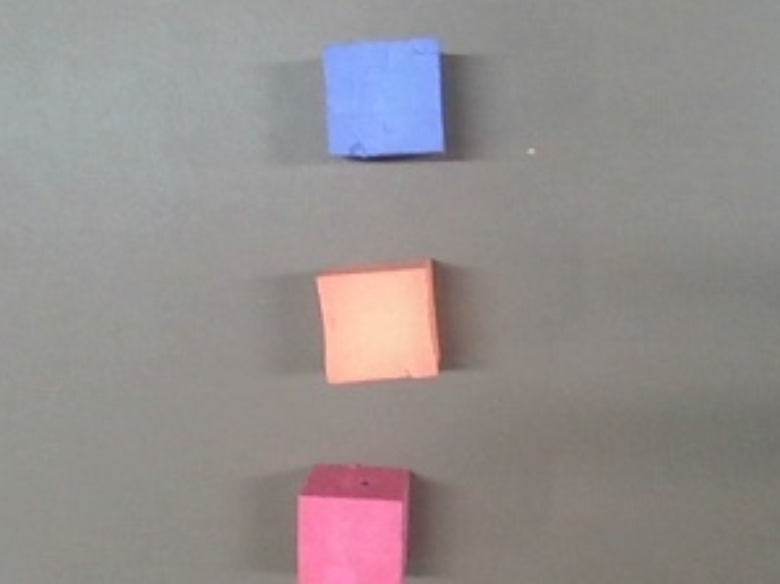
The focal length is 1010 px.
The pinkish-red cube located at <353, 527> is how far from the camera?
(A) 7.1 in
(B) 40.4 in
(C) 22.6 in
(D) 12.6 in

(C)

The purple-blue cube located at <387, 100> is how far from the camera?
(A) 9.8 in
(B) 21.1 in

(B)

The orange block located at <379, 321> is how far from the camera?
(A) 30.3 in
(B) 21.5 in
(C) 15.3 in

(B)

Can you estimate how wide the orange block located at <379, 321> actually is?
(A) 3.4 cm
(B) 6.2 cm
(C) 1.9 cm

(B)

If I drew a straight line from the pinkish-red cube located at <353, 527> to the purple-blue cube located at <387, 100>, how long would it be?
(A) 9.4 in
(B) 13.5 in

(A)

